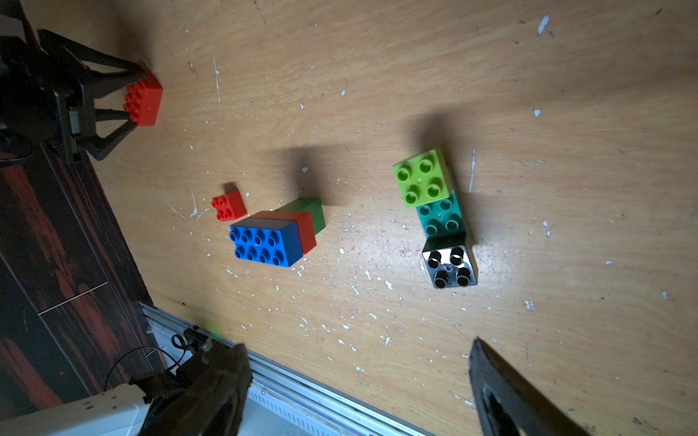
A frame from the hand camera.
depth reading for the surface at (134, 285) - 66.7 centimeters.
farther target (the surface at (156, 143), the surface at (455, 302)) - The surface at (156, 143).
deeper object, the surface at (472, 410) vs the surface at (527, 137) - The surface at (472, 410).
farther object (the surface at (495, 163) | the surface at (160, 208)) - The surface at (160, 208).
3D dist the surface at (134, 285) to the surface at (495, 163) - 88.3 centimeters.
